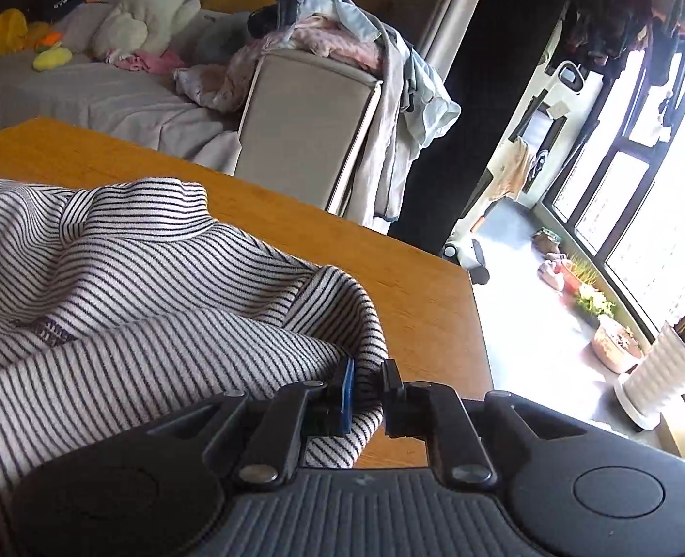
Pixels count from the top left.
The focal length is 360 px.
The distance from the camera to the point at x=451, y=173 is 117.7 centimetres.
The distance from the camera to the point at x=514, y=272 is 200.9 centimetres.
The distance from the camera to the point at x=448, y=405 is 7.9 centimetres.
